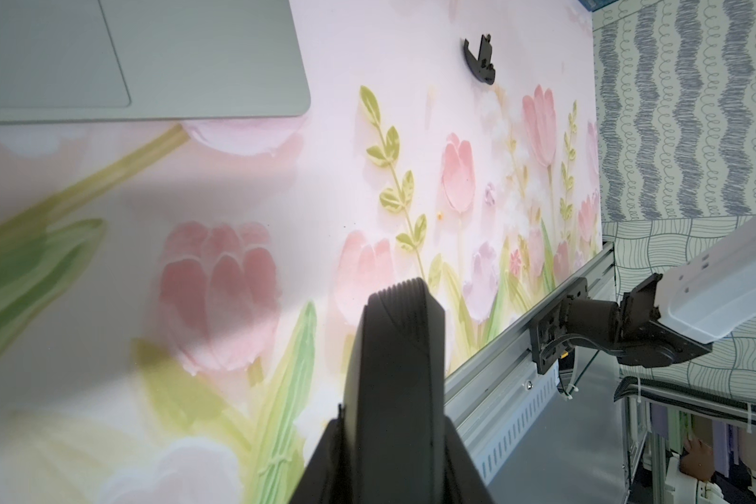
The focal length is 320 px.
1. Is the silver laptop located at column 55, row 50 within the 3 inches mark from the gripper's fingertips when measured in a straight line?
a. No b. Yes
a
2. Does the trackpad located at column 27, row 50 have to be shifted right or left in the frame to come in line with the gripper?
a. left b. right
b
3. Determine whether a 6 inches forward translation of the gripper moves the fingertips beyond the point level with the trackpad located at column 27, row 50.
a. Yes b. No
a
